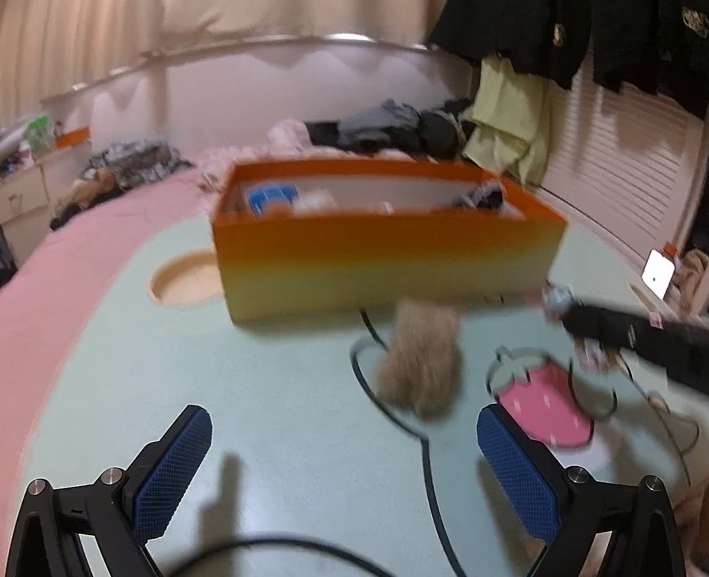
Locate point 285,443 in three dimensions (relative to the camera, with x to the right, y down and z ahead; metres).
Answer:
(-0.030, 0.066, 0.122)

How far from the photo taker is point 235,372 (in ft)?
0.50

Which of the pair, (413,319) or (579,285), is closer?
(413,319)

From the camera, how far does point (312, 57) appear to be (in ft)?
3.59

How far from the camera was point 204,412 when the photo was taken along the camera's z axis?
0.10m

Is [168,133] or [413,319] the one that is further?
[168,133]

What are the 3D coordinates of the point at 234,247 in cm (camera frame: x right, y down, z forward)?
(-5.9, -2.1, 14.9)

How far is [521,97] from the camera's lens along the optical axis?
2.741 feet

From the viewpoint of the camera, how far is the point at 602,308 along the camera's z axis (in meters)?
0.11

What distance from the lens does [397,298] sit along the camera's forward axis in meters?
0.20

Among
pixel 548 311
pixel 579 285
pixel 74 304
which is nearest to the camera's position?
pixel 548 311

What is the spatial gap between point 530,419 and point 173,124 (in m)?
1.54

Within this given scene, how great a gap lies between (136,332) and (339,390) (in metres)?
0.14

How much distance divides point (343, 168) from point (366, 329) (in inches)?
5.88

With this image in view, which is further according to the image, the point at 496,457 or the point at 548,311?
the point at 548,311

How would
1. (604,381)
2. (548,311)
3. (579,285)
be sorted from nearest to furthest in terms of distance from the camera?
(548,311) → (604,381) → (579,285)

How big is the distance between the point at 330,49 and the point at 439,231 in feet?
4.48

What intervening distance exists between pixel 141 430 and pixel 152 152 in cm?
136.3

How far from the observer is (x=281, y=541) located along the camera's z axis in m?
0.09

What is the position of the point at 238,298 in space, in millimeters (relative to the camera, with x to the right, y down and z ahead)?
(-64, 5, 168)

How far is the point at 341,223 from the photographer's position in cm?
15.5

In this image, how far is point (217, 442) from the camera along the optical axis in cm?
11.8

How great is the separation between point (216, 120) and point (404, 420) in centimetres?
144.0
